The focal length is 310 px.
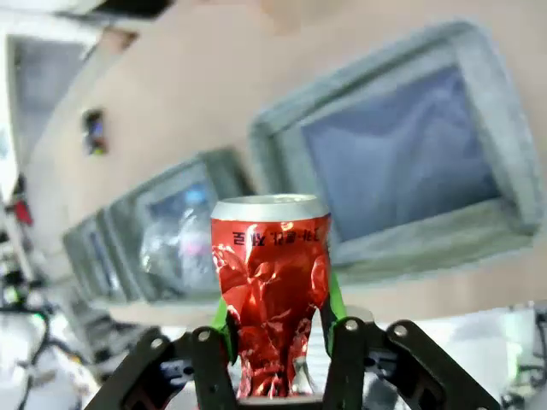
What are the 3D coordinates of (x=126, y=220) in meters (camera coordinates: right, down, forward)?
(-0.290, 0.015, 0.579)

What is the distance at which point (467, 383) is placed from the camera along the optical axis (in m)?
0.07

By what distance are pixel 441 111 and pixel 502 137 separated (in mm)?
90

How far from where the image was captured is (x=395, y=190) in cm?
34.8

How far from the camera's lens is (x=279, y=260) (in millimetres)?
114

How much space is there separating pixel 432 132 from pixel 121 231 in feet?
1.81

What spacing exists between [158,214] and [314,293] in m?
0.52

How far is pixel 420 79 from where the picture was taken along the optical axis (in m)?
0.29

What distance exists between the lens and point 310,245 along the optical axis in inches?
4.61

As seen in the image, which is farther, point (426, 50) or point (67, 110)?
point (67, 110)

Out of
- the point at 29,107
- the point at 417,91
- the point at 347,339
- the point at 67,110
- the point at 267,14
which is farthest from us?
the point at 29,107

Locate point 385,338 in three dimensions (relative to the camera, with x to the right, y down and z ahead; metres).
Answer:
(0.039, 0.043, 0.097)

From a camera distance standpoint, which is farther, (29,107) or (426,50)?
(29,107)

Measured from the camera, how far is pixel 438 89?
11.40 inches

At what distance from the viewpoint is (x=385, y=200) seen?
1.171 feet

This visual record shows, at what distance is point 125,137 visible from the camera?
0.60 metres

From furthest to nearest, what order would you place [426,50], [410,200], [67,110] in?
[67,110]
[410,200]
[426,50]

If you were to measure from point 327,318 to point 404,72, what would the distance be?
0.966 ft

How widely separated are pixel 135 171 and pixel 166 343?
0.57 m

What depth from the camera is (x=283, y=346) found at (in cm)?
12.0

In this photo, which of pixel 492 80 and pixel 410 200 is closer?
pixel 492 80

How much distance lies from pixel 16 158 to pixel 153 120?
1.36m

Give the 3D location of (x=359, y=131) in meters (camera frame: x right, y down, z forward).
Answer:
(0.103, -0.096, 0.351)
